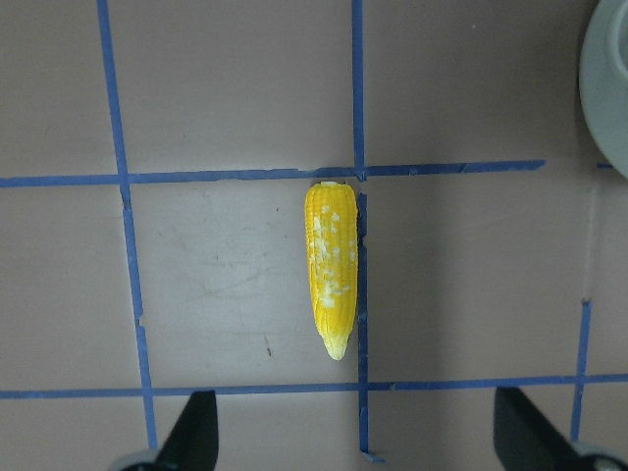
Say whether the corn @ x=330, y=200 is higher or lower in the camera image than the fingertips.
higher
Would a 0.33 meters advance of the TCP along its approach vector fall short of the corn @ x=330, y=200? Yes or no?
no
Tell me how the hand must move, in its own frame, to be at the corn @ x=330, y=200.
left 0.002 meters, up 0.062 meters and forward 0.259 meters
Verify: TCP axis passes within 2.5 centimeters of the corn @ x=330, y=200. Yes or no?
no
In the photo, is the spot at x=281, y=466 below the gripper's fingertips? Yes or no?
yes
